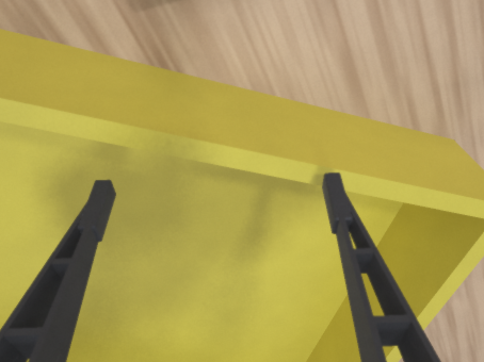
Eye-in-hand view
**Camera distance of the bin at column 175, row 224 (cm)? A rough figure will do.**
20 cm

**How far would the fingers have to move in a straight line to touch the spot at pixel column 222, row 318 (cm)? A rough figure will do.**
16 cm

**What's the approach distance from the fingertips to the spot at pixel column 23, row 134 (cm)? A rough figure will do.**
5 cm

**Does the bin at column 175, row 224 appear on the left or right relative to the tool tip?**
Left

